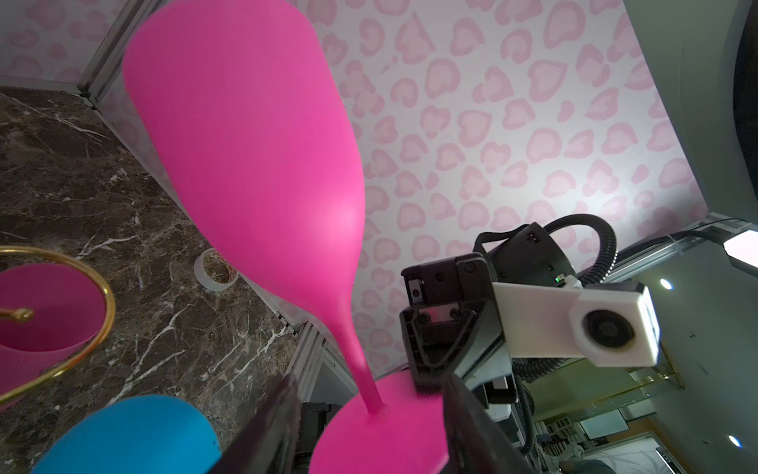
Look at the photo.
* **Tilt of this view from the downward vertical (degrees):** 74°
